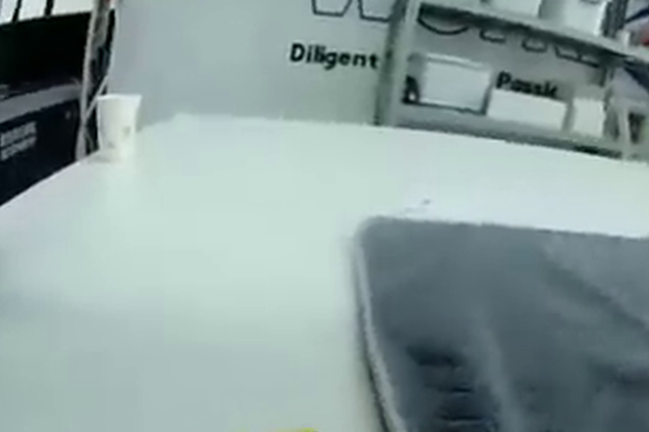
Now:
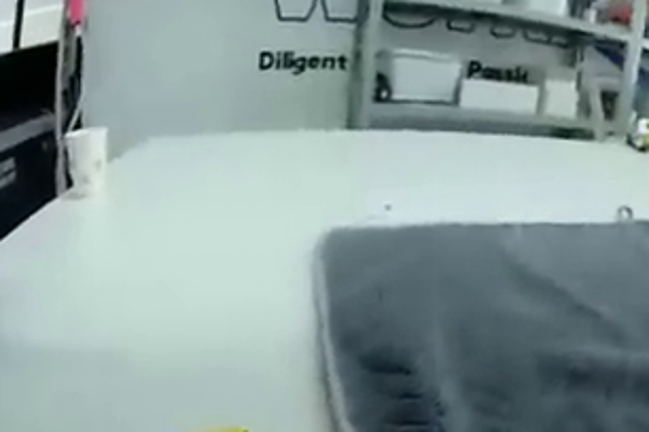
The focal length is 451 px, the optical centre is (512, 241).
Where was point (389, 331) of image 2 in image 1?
[435, 322]
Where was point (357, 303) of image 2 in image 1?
[403, 294]
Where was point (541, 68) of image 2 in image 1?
[571, 85]
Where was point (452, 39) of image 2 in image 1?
[485, 48]
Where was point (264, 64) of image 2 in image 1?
[295, 56]
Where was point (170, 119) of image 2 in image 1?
[196, 102]
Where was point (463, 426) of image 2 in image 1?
[517, 425]
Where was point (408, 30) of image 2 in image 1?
[441, 36]
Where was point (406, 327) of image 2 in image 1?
[452, 320]
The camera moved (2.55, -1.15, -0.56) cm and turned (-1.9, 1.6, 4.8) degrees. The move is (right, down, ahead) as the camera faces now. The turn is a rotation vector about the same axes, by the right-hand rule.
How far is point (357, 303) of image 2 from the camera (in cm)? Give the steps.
In image 1: (403, 294)
Lens distortion: too large to triangulate
Depth ≈ 27.1 cm
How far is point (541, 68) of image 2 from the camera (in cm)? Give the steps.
In image 1: (571, 85)
Lens distortion: too large to triangulate
Depth ≈ 276.6 cm
